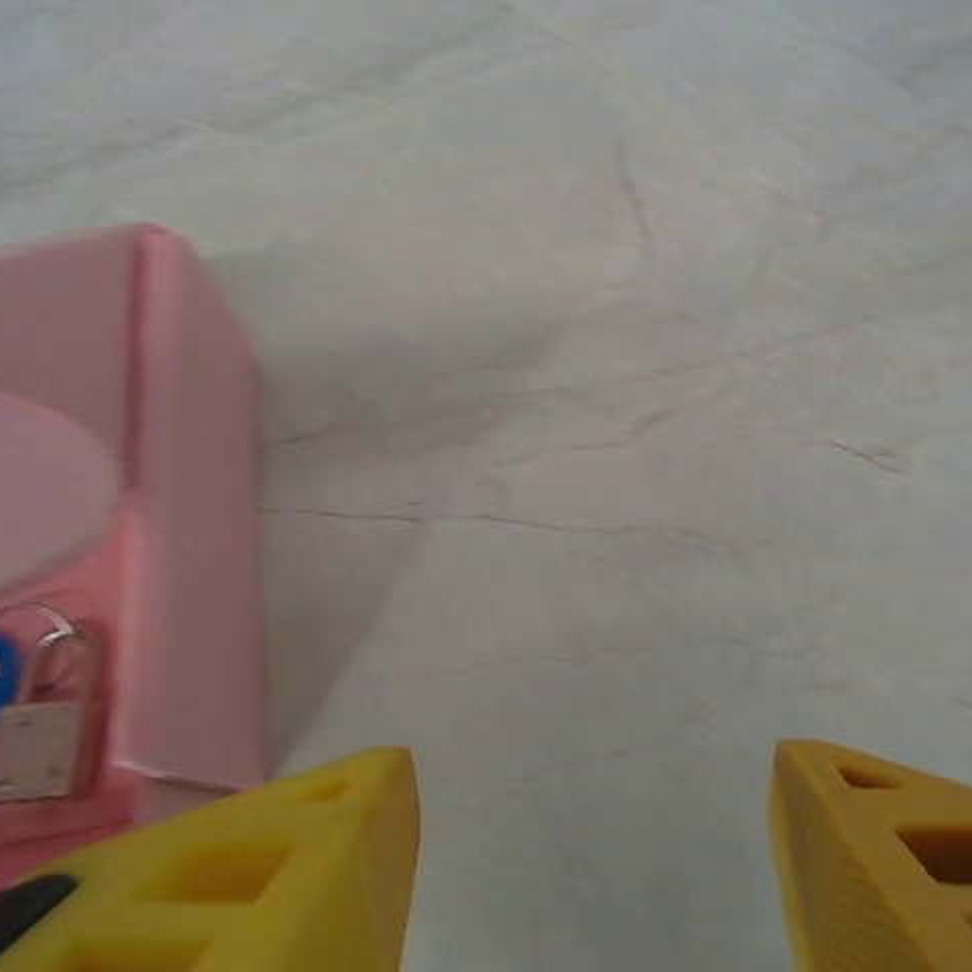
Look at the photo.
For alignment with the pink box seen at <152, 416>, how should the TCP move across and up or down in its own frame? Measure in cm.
7.6 cm to the left, then 2.3 cm up
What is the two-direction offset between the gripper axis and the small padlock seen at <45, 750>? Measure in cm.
10.2 cm to the left, then 3.7 cm down
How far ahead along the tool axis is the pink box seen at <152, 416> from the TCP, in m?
Approx. 0.061 m
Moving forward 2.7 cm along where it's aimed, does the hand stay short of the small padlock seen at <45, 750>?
Yes
